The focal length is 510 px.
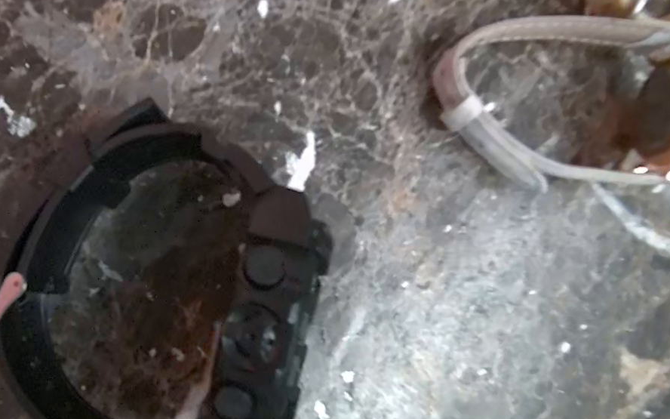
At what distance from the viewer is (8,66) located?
0.412 ft

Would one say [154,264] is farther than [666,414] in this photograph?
No

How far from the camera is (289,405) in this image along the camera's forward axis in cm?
9.7

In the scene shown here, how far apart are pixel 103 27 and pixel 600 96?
0.148m

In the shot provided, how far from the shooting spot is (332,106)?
0.150 m

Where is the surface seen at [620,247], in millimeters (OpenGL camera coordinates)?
(88, -13, -174)

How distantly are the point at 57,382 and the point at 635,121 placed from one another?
7.15 inches

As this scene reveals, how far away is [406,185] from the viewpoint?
0.154 meters

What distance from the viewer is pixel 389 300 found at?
15.1 cm

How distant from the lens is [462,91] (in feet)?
0.475

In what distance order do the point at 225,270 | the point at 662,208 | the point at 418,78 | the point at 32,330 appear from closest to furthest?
1. the point at 32,330
2. the point at 225,270
3. the point at 418,78
4. the point at 662,208

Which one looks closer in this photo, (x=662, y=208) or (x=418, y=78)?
(x=418, y=78)

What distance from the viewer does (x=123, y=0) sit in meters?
0.135

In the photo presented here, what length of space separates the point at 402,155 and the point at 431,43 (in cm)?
3.2

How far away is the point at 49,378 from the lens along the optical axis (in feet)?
0.383

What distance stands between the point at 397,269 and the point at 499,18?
76 millimetres

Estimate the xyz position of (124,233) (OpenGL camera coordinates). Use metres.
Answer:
(-0.057, -0.006, -0.131)
